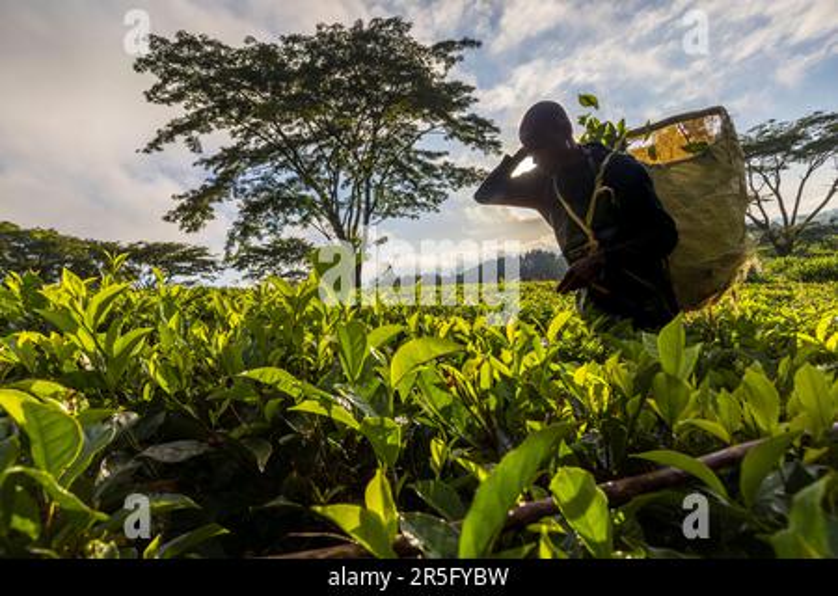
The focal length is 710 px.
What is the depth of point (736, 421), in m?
1.065
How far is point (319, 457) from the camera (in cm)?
116.7
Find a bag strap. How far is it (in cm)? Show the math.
Location: (591, 203)
Opposite edges: (589, 153), (589, 254)
Size in the image = 254 - 153 = 101 px
Actual size: about 32.0 cm
Distance = focal length * actual size / size in the image = 710 * 32.0 / 101 = 225.0 cm
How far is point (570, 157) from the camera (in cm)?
274.4
